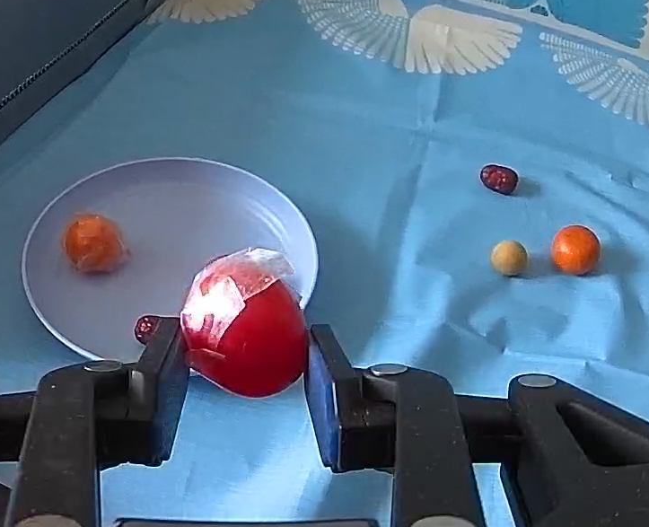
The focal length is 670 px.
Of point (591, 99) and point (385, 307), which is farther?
point (591, 99)

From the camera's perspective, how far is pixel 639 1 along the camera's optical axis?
685mm

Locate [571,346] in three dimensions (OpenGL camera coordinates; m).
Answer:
(0.170, -0.060, -0.440)

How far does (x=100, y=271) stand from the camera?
437 mm

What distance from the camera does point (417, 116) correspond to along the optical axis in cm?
61.2

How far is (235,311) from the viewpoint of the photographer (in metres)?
0.13

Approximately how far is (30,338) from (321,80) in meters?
0.38

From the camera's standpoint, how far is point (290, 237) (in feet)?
1.54

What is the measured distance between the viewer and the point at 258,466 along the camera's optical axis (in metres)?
0.36

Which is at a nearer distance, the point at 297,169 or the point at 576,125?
the point at 297,169

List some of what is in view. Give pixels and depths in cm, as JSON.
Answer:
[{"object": "wrapped red fruit", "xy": [253, 333], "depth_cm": 13.3}]

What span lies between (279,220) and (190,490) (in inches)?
8.08

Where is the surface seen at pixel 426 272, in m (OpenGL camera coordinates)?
(0.073, -0.007, -0.479)

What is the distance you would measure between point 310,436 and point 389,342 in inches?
3.41

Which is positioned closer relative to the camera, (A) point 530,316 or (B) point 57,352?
(B) point 57,352

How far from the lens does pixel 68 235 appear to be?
0.43 metres

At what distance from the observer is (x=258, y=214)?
48.6cm

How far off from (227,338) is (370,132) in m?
0.48
